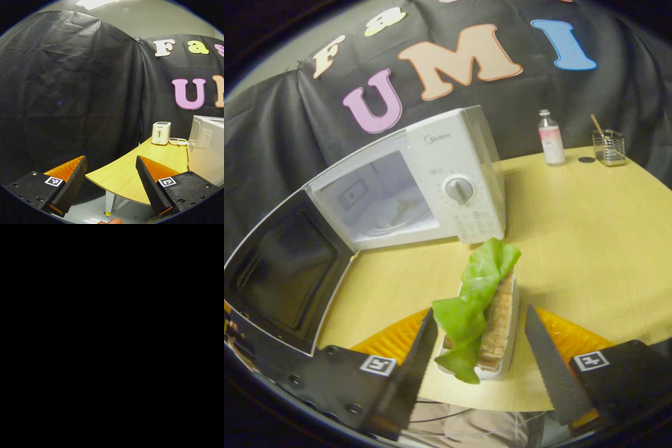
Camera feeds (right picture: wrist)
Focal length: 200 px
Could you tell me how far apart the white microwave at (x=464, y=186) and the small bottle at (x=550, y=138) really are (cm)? I'd say 35.9 cm.
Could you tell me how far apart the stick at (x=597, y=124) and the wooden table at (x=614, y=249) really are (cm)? I'd say 45.1 cm.
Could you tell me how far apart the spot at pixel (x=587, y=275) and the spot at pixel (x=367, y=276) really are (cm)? I'd say 43.3 cm.
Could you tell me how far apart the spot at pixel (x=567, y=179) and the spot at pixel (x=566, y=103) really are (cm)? I'd say 32.2 cm.
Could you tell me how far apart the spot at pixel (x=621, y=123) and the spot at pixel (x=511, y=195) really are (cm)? I'd say 53.7 cm.
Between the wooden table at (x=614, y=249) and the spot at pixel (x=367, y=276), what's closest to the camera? The wooden table at (x=614, y=249) is the nearer one.
